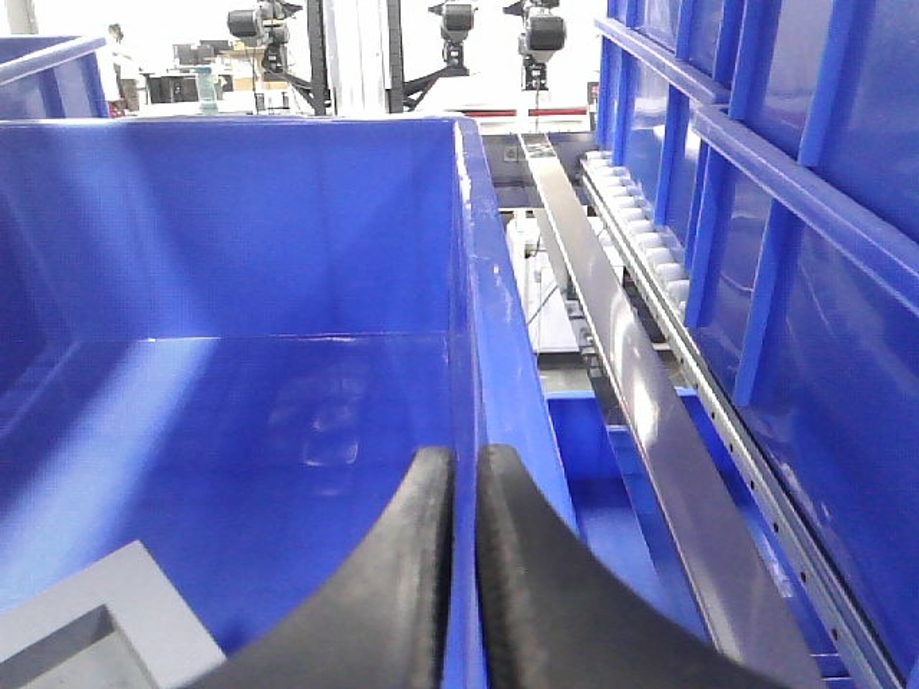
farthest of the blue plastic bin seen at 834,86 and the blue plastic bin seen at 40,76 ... blue plastic bin seen at 40,76
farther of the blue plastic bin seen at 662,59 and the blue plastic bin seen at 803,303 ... blue plastic bin seen at 662,59
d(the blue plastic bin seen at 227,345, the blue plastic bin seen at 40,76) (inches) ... 10
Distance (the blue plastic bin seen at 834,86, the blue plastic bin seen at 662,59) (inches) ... 13
